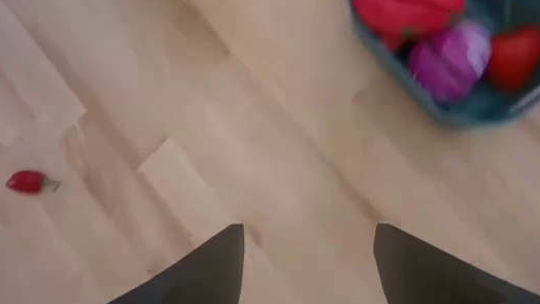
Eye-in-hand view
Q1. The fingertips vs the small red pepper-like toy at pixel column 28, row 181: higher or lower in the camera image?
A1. Lower

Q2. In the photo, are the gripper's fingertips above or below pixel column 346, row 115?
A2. Below

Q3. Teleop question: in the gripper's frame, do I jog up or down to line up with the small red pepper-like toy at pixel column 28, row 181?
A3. Down

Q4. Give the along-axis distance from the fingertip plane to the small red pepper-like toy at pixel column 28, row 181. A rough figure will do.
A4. 19 cm

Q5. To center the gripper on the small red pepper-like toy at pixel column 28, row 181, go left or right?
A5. Left

